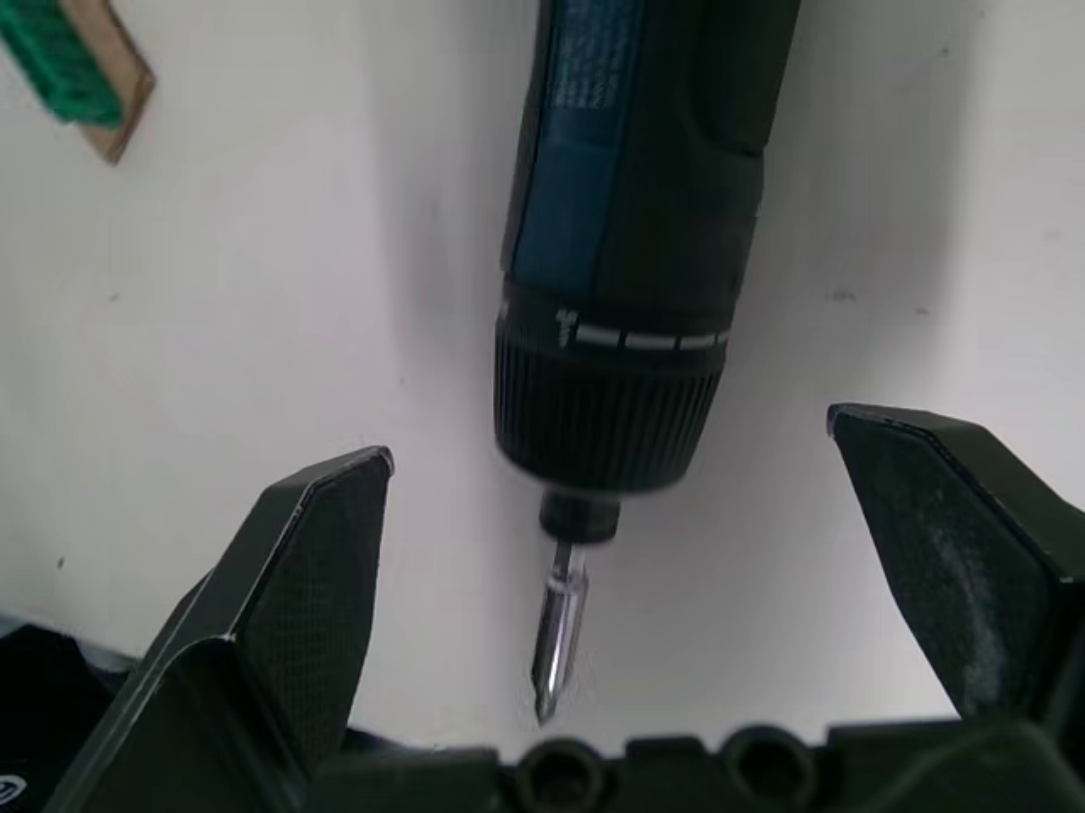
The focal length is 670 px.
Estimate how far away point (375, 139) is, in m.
0.133
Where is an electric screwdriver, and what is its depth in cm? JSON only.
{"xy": [650, 109], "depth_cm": 9.3}
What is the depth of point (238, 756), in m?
0.062
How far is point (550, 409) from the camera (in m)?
0.110
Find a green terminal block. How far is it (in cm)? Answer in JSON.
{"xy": [70, 83], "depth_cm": 14.9}
